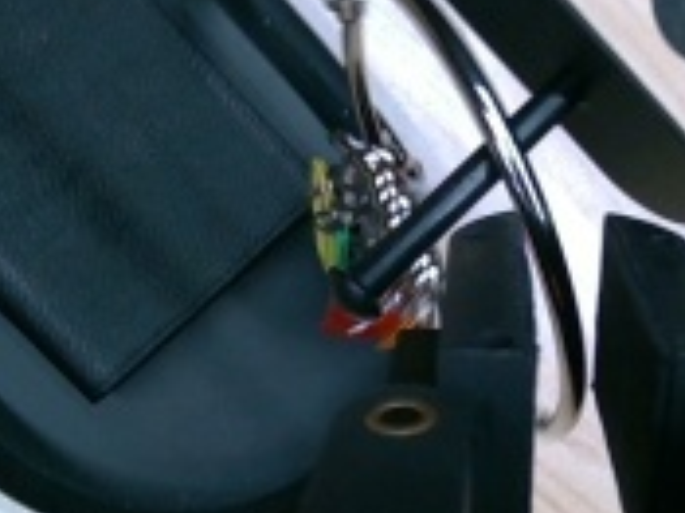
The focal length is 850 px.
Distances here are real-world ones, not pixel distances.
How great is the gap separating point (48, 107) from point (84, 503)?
125 millimetres

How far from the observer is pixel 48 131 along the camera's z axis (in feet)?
0.94

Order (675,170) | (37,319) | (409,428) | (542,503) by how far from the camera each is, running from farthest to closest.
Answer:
(542,503) > (37,319) > (675,170) > (409,428)

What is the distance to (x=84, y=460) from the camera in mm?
282

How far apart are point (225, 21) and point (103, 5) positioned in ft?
0.12

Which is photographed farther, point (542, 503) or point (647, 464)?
point (542, 503)

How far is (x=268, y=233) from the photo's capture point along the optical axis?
0.948ft

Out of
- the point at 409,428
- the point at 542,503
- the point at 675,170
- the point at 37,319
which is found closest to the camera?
the point at 409,428

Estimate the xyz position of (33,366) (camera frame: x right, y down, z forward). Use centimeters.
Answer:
(-9.3, 3.4, 28.3)

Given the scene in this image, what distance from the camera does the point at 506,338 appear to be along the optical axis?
79 mm

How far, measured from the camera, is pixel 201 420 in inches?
11.19

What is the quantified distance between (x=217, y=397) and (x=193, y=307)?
30mm

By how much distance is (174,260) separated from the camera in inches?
11.28

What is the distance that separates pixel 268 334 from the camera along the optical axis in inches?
11.33

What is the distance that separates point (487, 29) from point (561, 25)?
17 mm

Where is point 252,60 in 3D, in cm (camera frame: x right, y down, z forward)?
(-2.8, -6.5, 29.1)

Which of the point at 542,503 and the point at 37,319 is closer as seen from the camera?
the point at 37,319

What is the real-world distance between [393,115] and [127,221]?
9.4cm

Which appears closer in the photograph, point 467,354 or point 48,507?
point 467,354

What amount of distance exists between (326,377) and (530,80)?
187 mm

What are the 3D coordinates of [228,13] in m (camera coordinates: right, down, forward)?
(-0.036, -0.080, 0.290)

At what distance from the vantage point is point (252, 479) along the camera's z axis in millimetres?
284

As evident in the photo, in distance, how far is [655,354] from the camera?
0.249 feet
